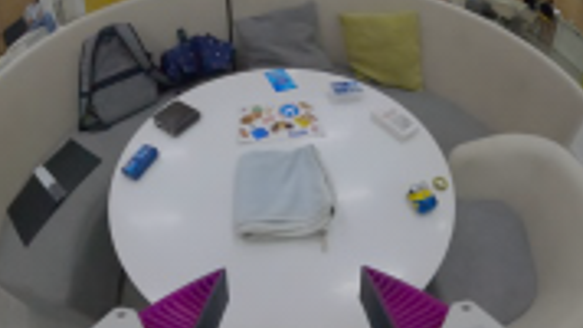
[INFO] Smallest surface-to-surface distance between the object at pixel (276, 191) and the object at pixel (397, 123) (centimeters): 23.1 centimeters
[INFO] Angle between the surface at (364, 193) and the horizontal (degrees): 0 degrees
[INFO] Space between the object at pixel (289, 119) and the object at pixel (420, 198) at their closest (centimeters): 26.6 centimeters
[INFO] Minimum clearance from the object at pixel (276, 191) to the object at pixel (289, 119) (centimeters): 6.9 centimeters
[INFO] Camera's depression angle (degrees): 47 degrees
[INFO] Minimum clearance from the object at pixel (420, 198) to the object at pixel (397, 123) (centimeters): 16.1 centimeters
